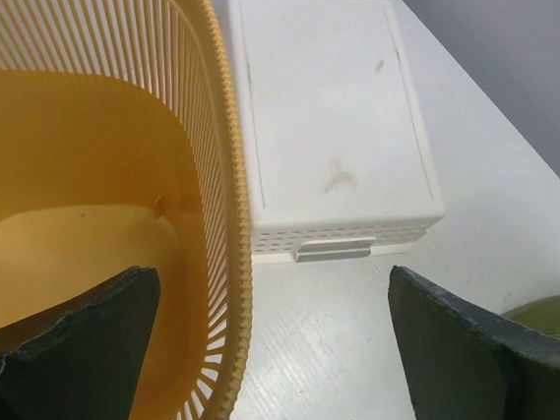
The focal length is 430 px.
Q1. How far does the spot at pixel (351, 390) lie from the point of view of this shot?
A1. I'd say 41.8cm.

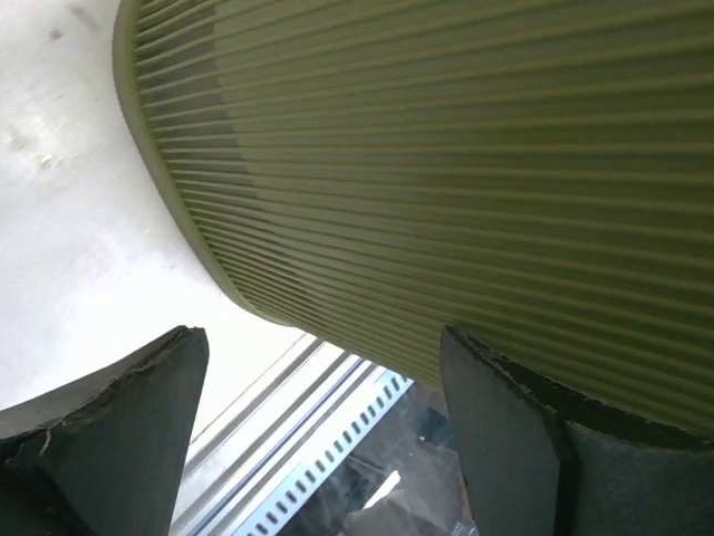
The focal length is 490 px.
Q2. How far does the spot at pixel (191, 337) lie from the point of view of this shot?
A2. I'd say 13.0cm.

